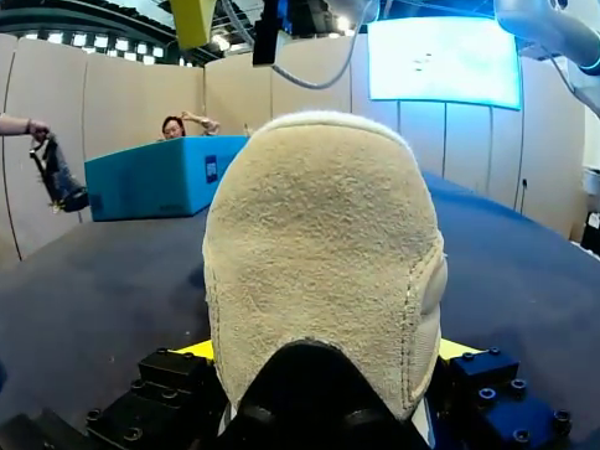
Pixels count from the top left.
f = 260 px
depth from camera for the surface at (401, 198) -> 5.9 centimetres
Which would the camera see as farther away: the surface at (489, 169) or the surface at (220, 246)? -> The surface at (489, 169)
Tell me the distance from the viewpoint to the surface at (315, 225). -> 6.1 centimetres
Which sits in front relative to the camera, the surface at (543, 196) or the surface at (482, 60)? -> The surface at (482, 60)
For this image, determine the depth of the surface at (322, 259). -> 6.0 centimetres
